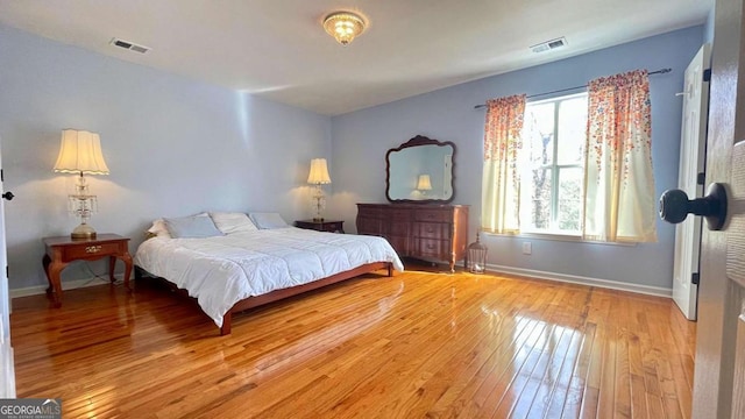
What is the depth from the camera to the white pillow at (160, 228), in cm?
367.8
